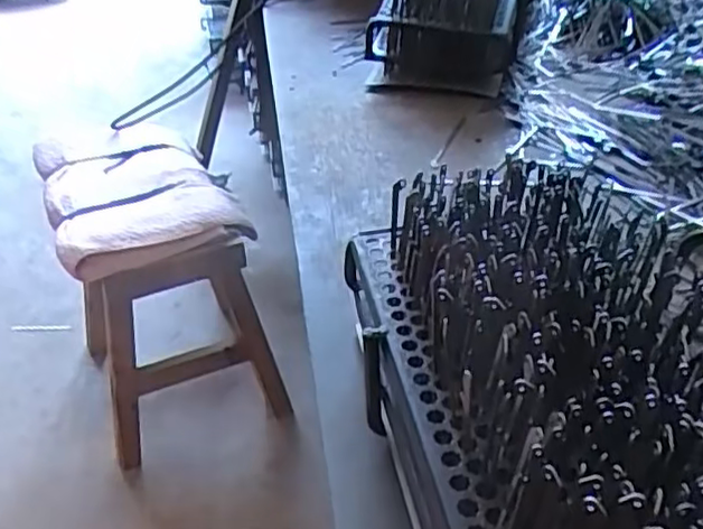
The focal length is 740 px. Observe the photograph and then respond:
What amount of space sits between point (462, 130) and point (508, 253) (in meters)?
0.385

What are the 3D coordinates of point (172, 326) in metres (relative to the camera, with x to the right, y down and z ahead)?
(-0.329, 0.115, 1.356)

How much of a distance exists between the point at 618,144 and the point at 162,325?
0.930 meters

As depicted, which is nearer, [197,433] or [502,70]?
[502,70]

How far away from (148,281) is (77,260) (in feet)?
0.296

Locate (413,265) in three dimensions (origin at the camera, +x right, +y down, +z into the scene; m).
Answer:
(0.032, 0.000, 0.379)

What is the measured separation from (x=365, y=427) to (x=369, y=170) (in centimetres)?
30.1

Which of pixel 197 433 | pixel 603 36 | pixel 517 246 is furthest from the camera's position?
pixel 197 433

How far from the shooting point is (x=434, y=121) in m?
0.720

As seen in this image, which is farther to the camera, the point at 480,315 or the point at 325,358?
the point at 325,358

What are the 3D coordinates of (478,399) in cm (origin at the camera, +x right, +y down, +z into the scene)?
(5.3, 5.7, 30.8)

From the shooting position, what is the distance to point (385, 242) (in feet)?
1.405

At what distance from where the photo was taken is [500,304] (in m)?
0.304

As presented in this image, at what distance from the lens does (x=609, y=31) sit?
941 millimetres

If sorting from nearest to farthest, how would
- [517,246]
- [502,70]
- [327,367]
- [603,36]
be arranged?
[517,246], [327,367], [502,70], [603,36]

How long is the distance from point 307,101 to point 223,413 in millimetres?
480

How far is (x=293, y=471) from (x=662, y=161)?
2.389 ft

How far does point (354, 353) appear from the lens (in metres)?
0.464

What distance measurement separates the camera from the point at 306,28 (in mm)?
1017

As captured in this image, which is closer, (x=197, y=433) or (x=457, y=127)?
(x=457, y=127)

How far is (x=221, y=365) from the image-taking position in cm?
103.0

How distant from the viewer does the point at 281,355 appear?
3.848 feet

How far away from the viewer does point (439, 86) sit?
2.626 feet
